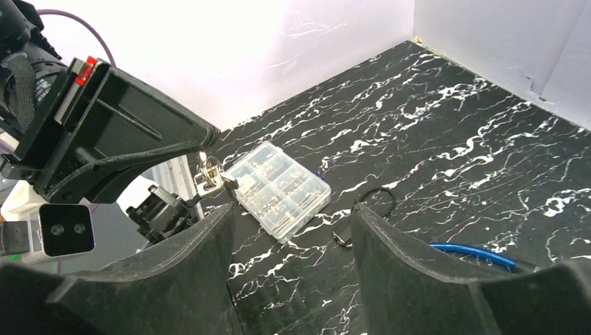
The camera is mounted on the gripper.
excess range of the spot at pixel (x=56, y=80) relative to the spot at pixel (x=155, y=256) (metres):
0.11
